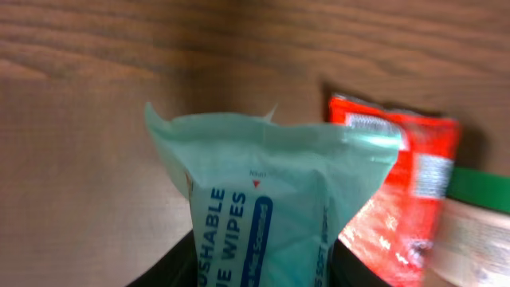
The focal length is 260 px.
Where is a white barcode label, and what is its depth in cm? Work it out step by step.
Location: (434, 166)
Endpoints: (431, 197), (436, 156)
Size in the image = √((436 - 431)² + (197 - 156)²) = 41 px
Real size ≈ 3.0 cm
Distance = focal length × real size / size in the image = 260 × 3.0 / 41 = 19.0 cm
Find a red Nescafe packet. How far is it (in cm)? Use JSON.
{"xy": [386, 235], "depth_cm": 18.9}
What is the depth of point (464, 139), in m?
0.226
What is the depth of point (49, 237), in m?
0.185
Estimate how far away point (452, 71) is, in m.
0.218
